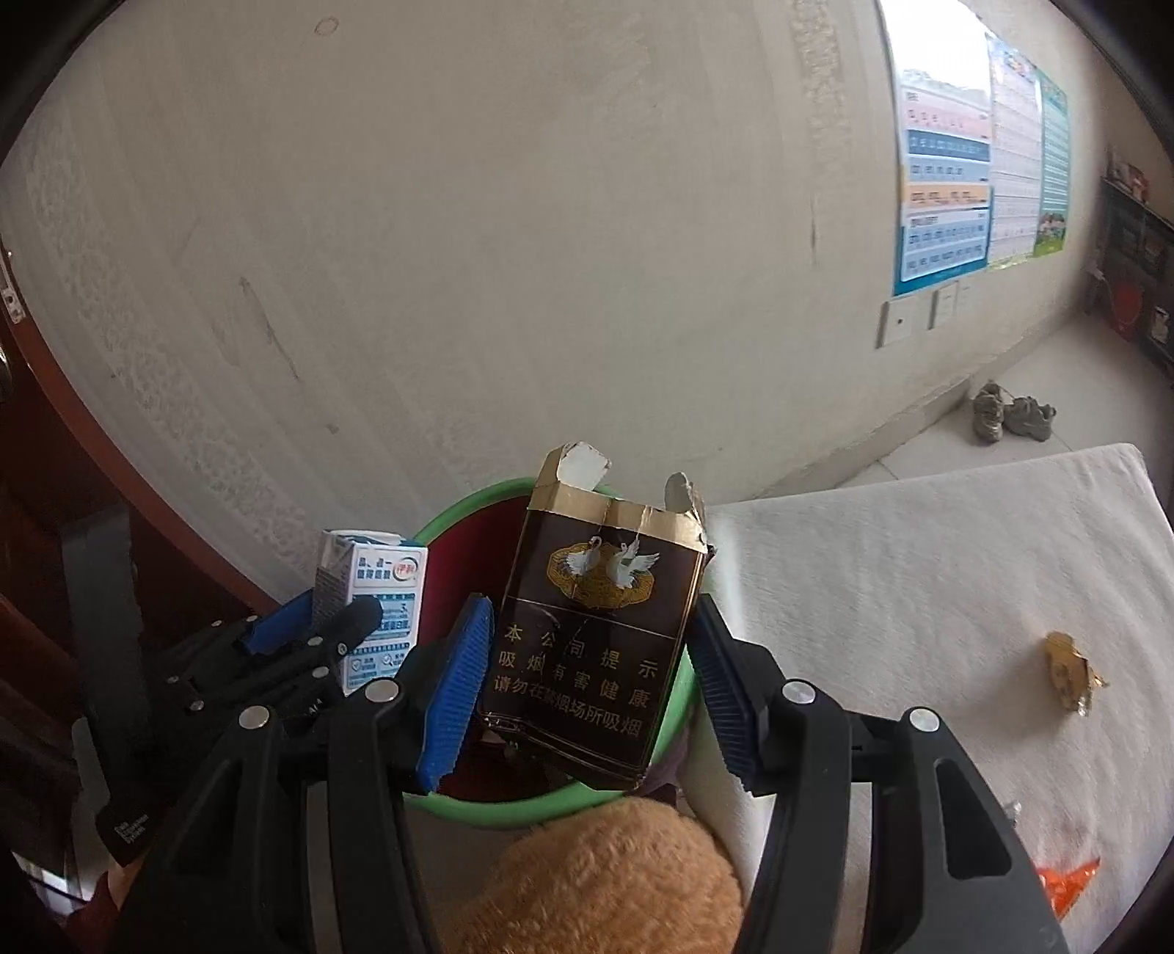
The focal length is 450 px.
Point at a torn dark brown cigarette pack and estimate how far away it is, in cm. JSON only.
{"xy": [594, 638], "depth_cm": 10.2}
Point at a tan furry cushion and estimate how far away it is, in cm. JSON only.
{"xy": [608, 881], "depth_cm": 12.6}
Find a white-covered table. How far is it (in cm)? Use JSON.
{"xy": [916, 587], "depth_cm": 23.3}
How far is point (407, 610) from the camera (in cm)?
21.6
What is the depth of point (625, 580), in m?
0.105
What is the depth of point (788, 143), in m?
0.341
